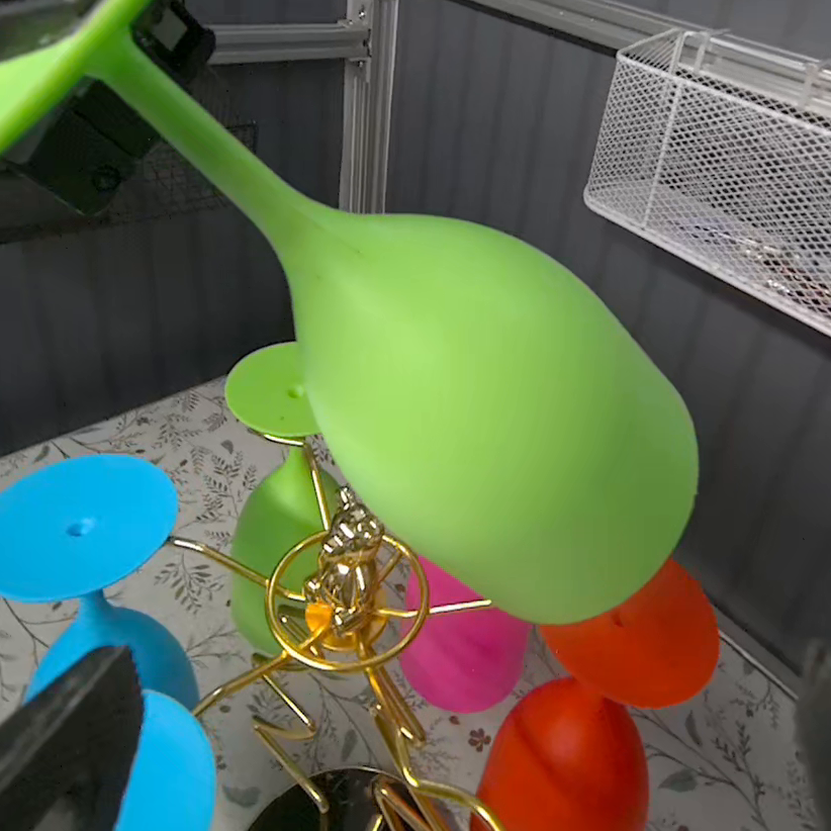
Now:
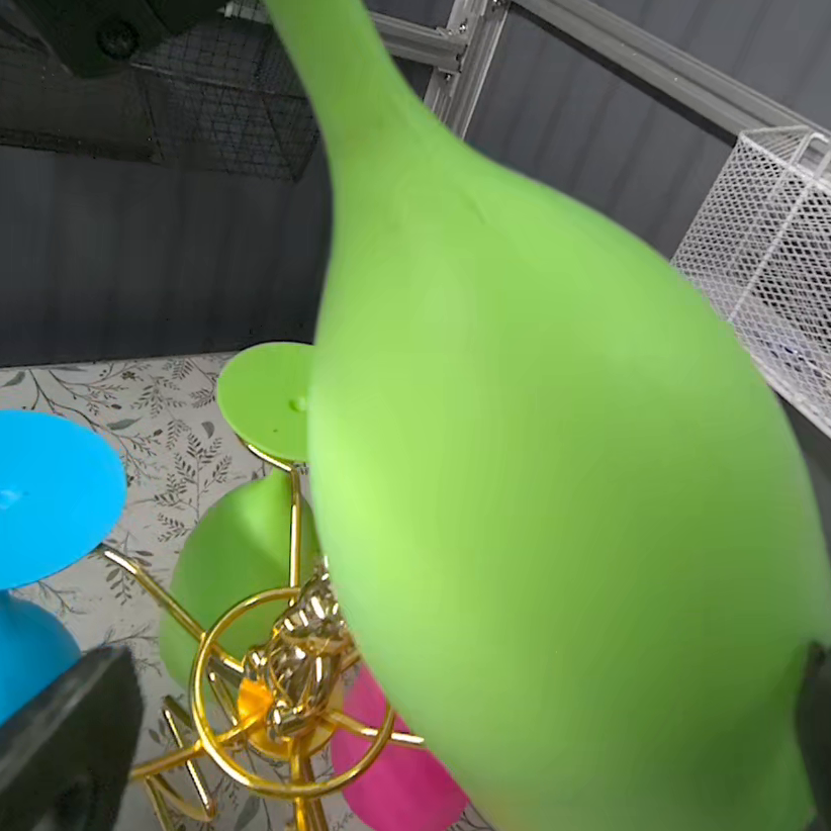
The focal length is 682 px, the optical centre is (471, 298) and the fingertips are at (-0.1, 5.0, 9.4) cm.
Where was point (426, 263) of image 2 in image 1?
[354, 296]
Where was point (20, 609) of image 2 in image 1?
[120, 613]
